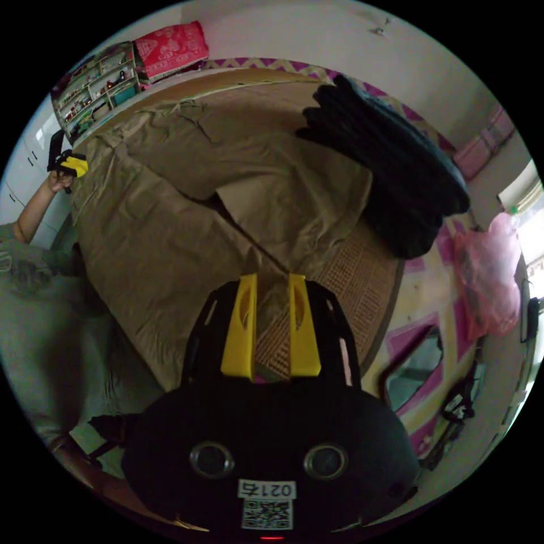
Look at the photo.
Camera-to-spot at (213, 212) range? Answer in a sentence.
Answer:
I'd say 24.2cm.
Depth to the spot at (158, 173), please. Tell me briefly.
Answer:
Depth: 25.2cm.
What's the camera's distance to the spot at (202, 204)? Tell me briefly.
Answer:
Roughly 25.0cm.
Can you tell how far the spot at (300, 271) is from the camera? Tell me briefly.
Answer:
Depth: 23.6cm.
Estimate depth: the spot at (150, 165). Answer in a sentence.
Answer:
It's roughly 25.2cm from the lens.
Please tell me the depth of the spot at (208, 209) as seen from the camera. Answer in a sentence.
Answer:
The spot at (208, 209) sits about 24.4cm away.
